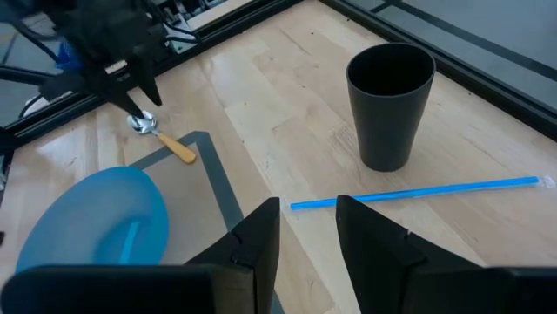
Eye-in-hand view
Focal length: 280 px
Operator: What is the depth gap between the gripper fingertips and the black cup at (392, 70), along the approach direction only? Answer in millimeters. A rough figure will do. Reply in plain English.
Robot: The black cup at (392, 70): 208 millimetres.
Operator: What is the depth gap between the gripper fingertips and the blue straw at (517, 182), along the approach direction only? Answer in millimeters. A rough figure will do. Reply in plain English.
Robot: The blue straw at (517, 182): 166 millimetres.
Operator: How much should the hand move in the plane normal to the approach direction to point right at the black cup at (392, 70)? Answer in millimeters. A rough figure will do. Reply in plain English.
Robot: 105 millimetres to the right and 39 millimetres up should do it.
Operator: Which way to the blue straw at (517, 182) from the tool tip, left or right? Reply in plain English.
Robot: From what I can see, right.
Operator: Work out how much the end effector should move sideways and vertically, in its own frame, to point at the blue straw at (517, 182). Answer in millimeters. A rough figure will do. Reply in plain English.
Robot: To line the gripper up with the blue straw at (517, 182) in its own frame, it should move 234 millimetres to the right and 69 millimetres down.
